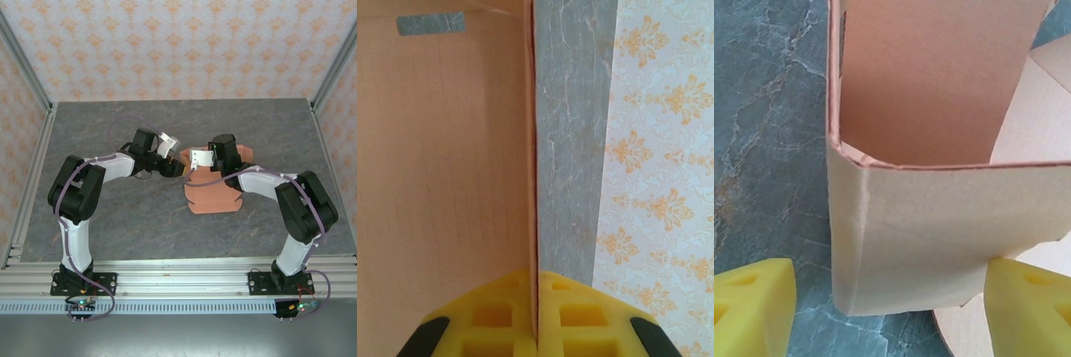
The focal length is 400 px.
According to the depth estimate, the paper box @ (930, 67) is 7.3 cm from the camera.
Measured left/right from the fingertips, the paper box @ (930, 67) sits 0.7 cm right.
